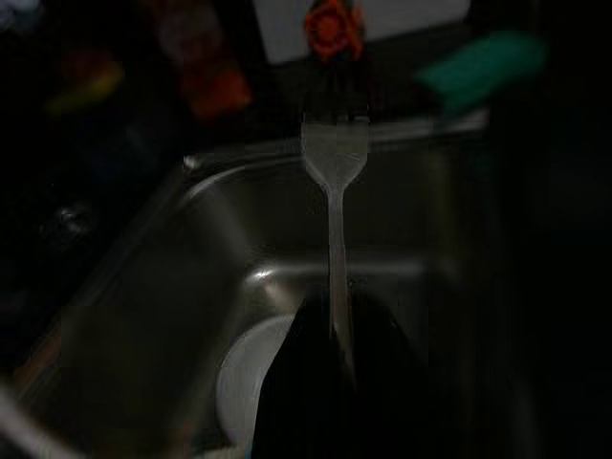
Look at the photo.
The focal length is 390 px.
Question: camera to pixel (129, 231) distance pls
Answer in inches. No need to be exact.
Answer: 17in

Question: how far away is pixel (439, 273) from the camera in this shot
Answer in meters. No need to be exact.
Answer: 0.49m

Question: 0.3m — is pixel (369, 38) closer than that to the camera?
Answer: nope

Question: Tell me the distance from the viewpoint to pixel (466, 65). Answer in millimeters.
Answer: 394mm

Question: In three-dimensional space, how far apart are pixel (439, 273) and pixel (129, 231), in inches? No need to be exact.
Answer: 15in

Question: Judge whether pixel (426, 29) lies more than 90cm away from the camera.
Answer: nope

